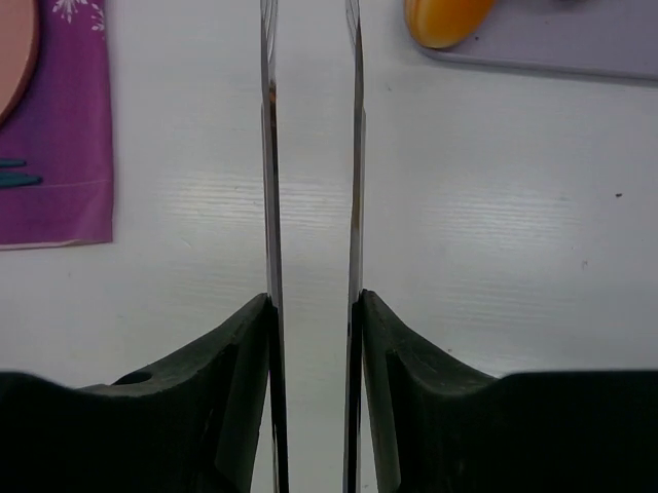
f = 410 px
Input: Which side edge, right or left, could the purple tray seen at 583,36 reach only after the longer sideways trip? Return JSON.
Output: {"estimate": "left"}
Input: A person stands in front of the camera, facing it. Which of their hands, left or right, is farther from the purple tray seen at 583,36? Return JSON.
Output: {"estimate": "right"}
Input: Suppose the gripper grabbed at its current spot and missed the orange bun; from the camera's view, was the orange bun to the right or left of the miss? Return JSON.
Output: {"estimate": "right"}
